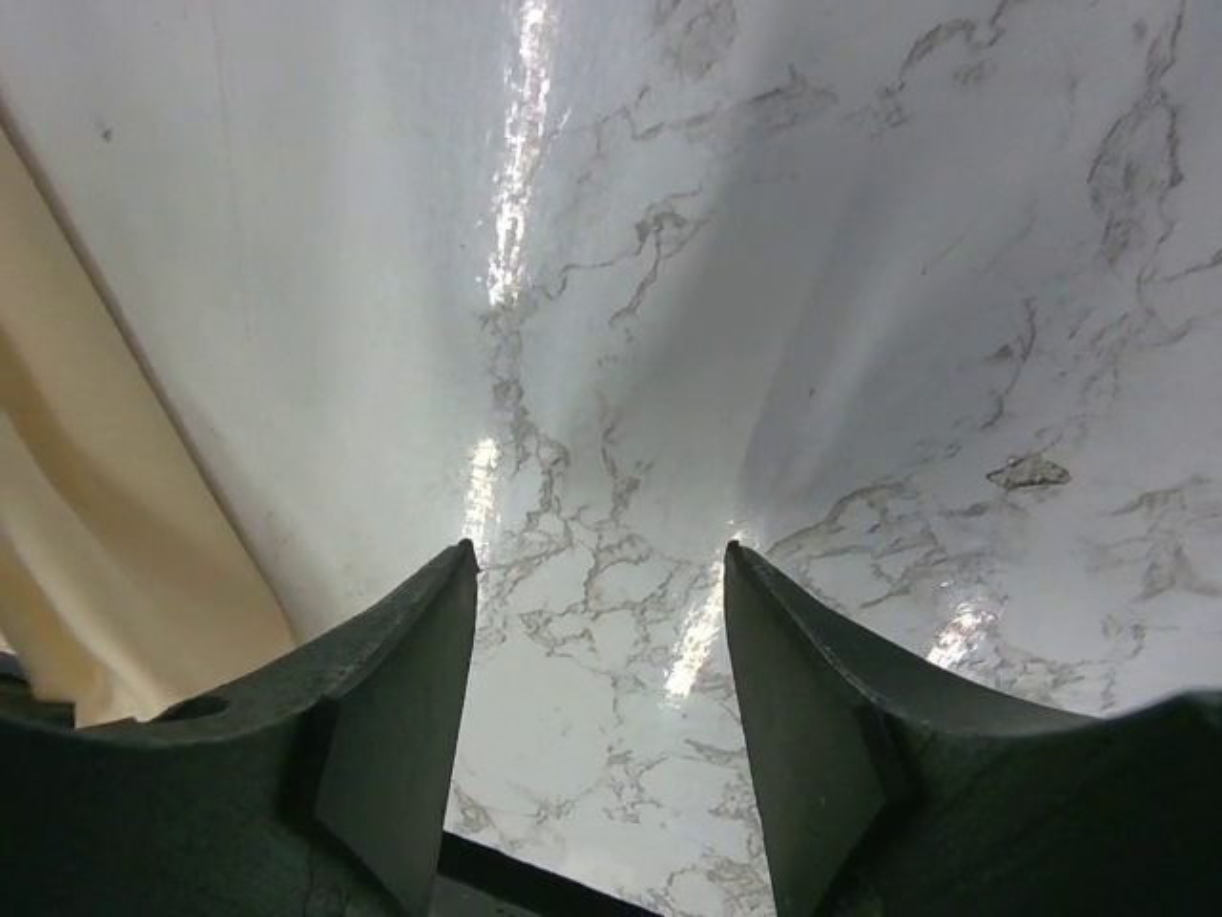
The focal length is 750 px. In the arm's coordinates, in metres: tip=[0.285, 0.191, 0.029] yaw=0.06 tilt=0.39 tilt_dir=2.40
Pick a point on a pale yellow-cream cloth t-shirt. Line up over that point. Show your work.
Pale yellow-cream cloth t-shirt: pixel (138, 606)
Going straight down, the gripper lands at: (623, 505)
Error right in the image ≈ -0.130 m
Error up in the image ≈ -0.043 m
Image right, in the arm's axes = (cos(yaw), sin(yaw)) = (cos(0.06), sin(0.06)) = (0.998, 0.060)
Image up, in the arm's axes = (-sin(yaw), cos(yaw)) = (-0.060, 0.998)
Move = error right × image right + error up × image up = -0.130 × (0.998, 0.060) + (-0.043) × (-0.060, 0.998) = (-0.127, -0.051) m
Goal = tip + move = (0.285, 0.191) + (-0.127, -0.051) = (0.158, 0.140) m
Distance to move = √((-0.127)² + (-0.051)²) = 0.137 m
Lined up before moving (within 0.02 m)? 0.137 ≥ 0.02, so no
